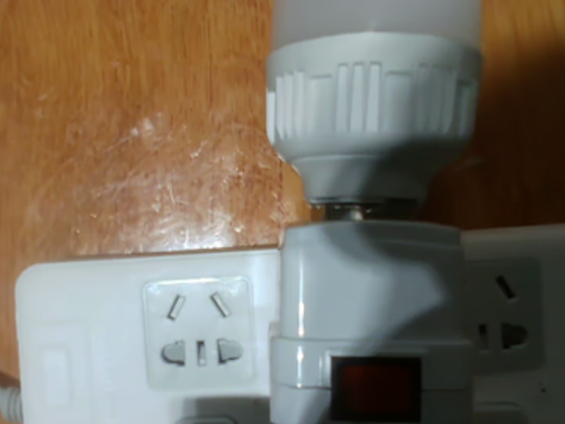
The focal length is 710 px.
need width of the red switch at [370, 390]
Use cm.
Close to 1.8 centimetres.

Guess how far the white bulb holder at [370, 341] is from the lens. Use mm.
Around 150 millimetres.

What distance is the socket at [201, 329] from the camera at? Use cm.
The camera is 21.8 centimetres from the socket at [201, 329].

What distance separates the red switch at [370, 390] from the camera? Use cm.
Approximately 14.9 centimetres.

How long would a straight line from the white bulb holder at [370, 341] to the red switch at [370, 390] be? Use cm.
Somewhere around 1.0 centimetres.

